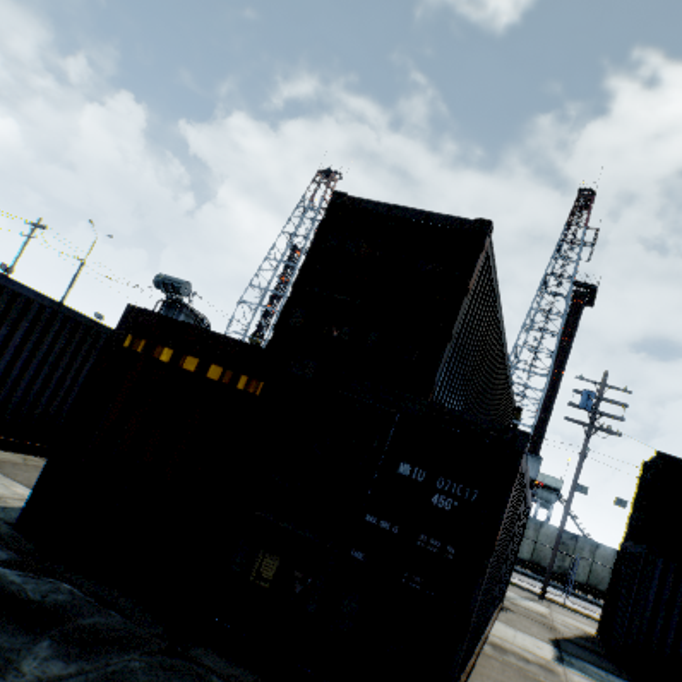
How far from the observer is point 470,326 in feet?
28.5

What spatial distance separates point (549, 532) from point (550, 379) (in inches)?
623

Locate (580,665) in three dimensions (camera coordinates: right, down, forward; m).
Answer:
(5.14, 6.95, 11.44)

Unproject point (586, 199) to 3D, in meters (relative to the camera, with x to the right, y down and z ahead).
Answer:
(24.55, -14.05, 53.19)

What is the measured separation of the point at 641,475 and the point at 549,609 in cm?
592

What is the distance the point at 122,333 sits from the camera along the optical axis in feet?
23.6

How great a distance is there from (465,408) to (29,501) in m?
6.93

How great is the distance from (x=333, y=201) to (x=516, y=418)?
44.4 metres

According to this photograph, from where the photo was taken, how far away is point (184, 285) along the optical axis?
1052 inches

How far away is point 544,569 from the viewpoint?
3605 centimetres

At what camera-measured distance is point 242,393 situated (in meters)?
6.36

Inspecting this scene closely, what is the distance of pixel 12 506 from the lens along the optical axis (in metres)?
7.65

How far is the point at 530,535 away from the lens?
3700 cm

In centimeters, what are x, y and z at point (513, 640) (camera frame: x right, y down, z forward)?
(369, 637, 1146)

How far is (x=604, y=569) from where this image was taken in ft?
114

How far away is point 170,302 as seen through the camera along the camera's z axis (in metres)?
27.4
